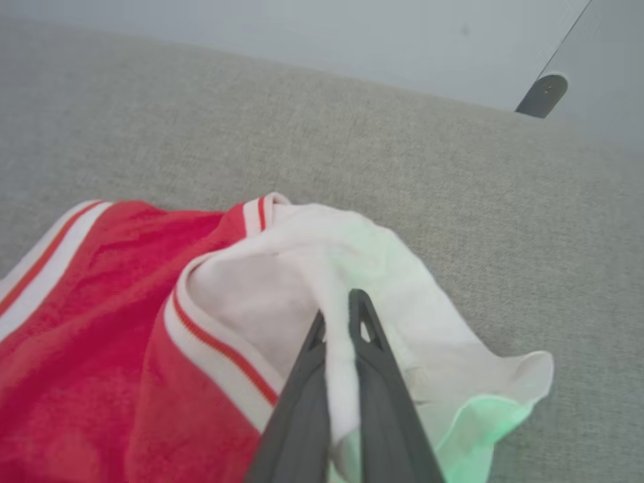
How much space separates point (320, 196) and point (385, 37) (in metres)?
0.292

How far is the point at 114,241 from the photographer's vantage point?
0.141 m

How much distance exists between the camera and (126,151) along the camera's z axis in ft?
0.603

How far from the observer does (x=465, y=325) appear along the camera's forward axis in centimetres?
13.5

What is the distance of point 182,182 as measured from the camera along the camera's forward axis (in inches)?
6.91

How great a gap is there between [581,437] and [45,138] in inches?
11.83

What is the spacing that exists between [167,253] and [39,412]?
7.0 cm

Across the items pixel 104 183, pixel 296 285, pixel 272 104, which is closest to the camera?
pixel 296 285

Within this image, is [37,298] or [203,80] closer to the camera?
[37,298]

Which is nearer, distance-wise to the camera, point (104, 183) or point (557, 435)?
point (557, 435)

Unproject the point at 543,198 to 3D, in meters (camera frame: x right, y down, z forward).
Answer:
(0.132, -0.026, 0.189)

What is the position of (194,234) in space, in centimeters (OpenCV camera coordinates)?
(-5.6, -0.3, 15.0)

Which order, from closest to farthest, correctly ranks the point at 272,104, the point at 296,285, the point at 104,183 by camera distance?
the point at 296,285, the point at 104,183, the point at 272,104

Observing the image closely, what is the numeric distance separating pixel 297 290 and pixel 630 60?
52.7 centimetres

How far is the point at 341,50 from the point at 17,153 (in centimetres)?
33.4

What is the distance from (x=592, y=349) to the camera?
144 millimetres

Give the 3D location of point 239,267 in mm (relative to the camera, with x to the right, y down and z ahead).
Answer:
(-31, 10, 127)

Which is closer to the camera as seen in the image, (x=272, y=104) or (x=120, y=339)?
(x=120, y=339)

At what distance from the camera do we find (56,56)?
23.1cm

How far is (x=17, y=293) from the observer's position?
129 mm

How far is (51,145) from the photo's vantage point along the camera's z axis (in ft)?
0.603

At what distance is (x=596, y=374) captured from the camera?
13.8 centimetres

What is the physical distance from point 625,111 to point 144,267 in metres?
0.614
